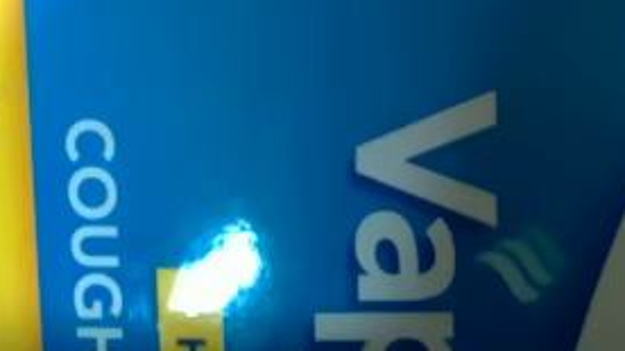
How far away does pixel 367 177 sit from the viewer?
58 mm

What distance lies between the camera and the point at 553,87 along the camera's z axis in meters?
0.06

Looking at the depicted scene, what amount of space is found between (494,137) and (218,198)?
0.87 inches

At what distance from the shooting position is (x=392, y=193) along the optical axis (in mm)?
58

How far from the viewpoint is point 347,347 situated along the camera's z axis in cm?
6.0

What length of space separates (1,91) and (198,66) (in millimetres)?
16

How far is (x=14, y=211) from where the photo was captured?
6.1 centimetres

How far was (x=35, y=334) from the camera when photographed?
0.207 feet

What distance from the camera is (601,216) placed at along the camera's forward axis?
2.22 inches

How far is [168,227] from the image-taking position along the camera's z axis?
60mm

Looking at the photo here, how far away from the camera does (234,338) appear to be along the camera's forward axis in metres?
0.06

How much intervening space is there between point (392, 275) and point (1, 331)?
3.3 cm

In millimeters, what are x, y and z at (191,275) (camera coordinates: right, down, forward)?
(-10, 8, 60)

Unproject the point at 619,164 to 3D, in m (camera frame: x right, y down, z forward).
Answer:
(0.024, -0.001, 0.056)

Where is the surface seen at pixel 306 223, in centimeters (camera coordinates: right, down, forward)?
(0.0, 0.4, 5.9)

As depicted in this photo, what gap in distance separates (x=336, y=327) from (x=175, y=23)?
0.089 feet
